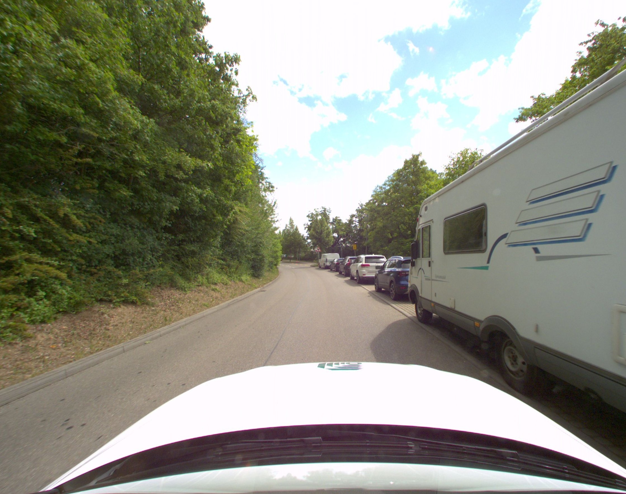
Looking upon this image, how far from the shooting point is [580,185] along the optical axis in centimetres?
195

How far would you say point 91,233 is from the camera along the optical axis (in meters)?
6.47

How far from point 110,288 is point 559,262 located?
793cm

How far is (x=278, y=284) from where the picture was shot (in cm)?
1862

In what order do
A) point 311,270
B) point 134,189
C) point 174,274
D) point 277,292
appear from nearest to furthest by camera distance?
point 134,189
point 174,274
point 277,292
point 311,270

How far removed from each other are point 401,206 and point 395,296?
68.2 feet

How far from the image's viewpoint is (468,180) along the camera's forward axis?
368 cm

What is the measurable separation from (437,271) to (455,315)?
93 centimetres

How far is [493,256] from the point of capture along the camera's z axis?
9.95 feet

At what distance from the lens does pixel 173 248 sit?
9.12m

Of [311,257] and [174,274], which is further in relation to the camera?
[311,257]

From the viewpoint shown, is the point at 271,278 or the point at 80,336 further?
the point at 271,278

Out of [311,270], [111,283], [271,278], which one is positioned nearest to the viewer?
[111,283]

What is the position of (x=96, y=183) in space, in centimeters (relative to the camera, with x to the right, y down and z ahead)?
(-441, -128, 609)

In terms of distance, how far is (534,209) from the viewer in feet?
7.94

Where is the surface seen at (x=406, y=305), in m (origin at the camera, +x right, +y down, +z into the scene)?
(2.96, 1.81, 8.14)

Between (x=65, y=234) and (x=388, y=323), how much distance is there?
661 cm

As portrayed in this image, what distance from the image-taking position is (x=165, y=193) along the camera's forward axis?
8.75 metres

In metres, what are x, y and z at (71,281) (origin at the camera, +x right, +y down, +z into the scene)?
(-4.51, 0.67, 5.52)

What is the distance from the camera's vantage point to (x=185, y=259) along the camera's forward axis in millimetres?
10098

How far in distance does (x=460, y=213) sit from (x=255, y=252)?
15913 mm

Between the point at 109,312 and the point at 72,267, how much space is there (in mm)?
1106
